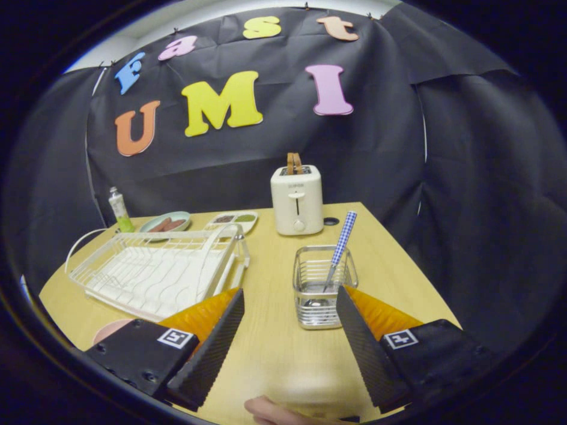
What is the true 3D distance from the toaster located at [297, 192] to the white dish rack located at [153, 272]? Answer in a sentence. They're about 38.6 cm apart.
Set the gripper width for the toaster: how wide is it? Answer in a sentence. It's about 11.2 cm across.
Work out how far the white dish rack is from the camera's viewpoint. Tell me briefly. 32.3 cm from the camera.
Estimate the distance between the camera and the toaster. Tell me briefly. Around 41.8 cm.
